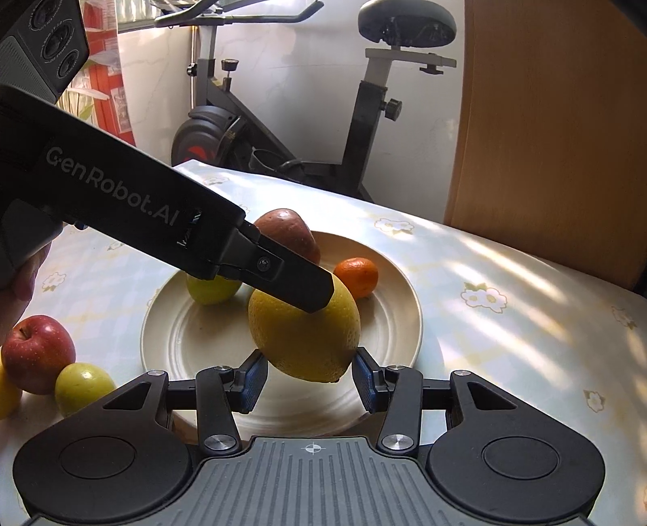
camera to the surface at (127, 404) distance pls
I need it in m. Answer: About 0.069 m.
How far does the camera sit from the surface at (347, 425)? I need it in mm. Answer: About 137 mm.
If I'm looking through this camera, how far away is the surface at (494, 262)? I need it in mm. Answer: About 273 mm.
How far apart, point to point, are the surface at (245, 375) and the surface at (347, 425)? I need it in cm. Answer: About 6.6 cm.
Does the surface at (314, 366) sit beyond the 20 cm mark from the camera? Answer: No.
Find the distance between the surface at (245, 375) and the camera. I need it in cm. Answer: About 10.2 cm.
